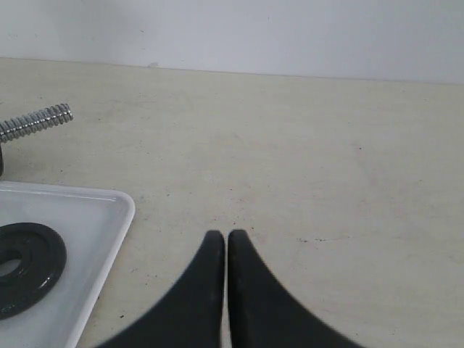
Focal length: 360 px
the tray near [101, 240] ahead of fingertips along the approach axis (cm)	19.4
finger-to-plate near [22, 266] gap (cm)	25.4
